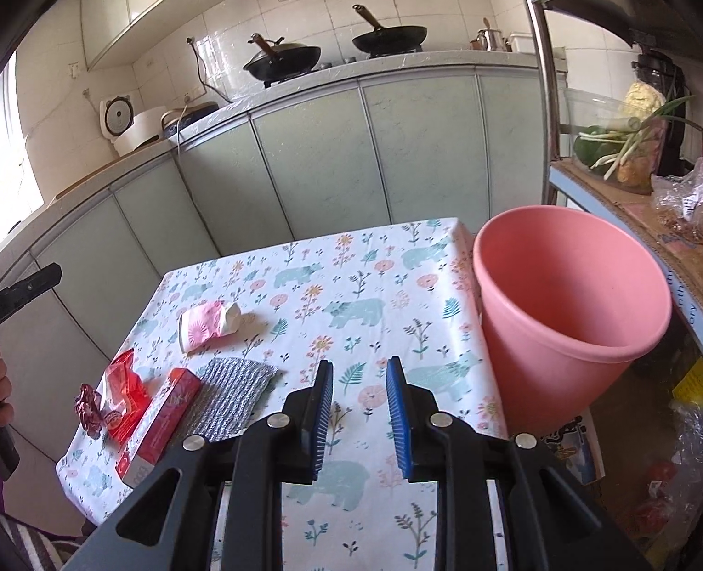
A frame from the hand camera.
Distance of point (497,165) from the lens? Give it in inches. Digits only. 34.3
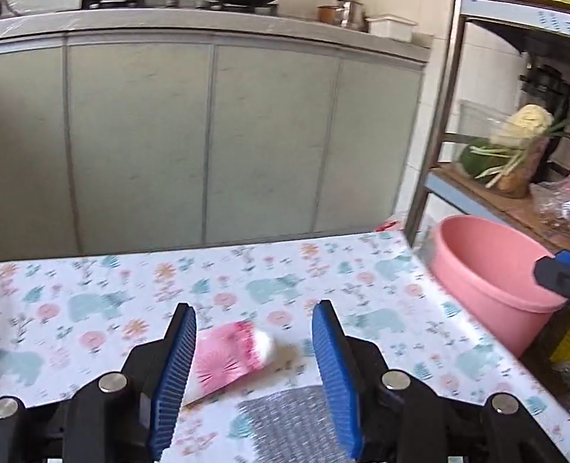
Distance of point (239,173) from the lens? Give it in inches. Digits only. 44.3
